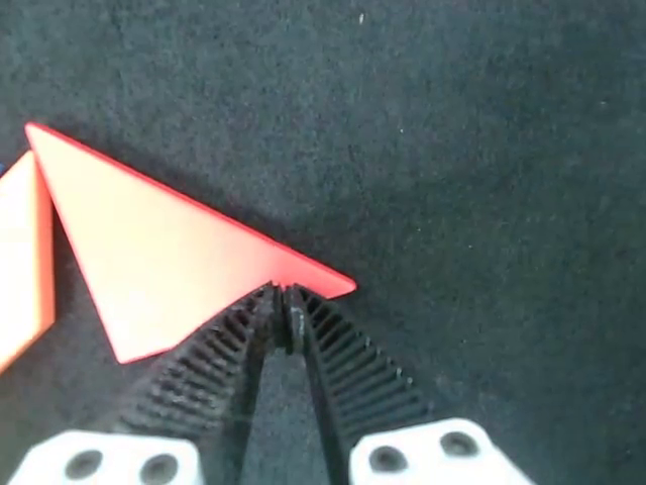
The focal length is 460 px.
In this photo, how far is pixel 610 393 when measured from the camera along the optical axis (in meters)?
0.136

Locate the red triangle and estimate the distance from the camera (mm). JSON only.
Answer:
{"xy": [151, 263], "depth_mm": 124}

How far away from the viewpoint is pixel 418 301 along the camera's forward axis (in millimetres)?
133

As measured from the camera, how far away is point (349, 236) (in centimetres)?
13.0

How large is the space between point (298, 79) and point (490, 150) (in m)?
0.056

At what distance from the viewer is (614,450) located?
0.139 metres

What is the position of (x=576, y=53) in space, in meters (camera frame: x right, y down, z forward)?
(0.069, -0.049, 0.123)

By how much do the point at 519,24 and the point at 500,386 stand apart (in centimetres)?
10.1

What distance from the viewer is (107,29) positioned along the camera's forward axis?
0.123 meters

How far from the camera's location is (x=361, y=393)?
0.292ft

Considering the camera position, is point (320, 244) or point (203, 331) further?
point (320, 244)

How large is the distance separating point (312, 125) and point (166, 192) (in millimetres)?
43

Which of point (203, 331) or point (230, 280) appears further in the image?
point (230, 280)

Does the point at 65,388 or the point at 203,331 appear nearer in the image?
the point at 203,331

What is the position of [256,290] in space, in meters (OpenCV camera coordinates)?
(-0.016, 0.014, 0.121)

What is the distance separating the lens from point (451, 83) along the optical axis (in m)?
0.124

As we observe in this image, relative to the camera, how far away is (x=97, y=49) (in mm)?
124

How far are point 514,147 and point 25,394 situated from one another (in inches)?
6.27
